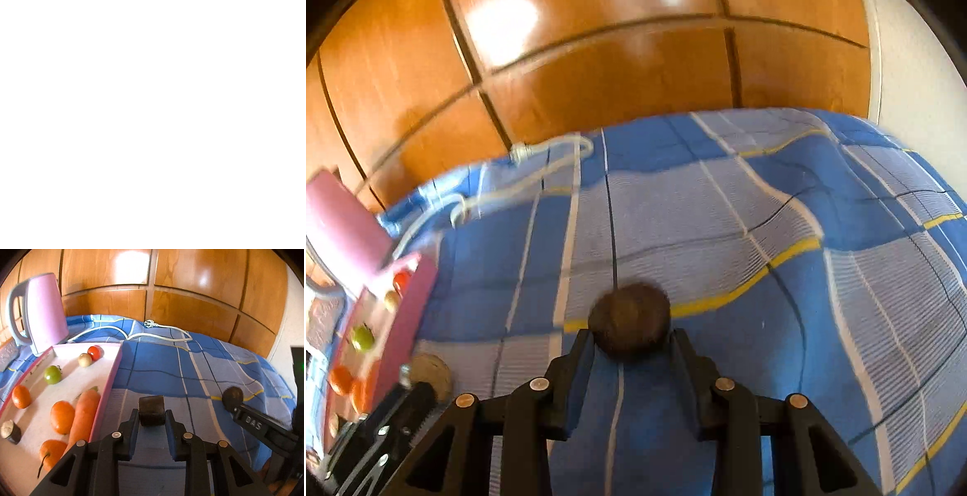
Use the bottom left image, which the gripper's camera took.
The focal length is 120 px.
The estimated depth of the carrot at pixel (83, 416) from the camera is 9.2 cm.
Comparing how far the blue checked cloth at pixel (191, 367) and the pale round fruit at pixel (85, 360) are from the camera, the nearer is the pale round fruit.
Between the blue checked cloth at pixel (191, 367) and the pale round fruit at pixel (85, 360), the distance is 21.0 cm.
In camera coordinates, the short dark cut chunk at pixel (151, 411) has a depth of 11.3 cm.
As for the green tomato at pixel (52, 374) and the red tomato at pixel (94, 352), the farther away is the red tomato.
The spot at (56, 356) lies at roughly 21.5 cm from the camera.
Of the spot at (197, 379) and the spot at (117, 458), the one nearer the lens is the spot at (117, 458).
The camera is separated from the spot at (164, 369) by 22.0 cm.
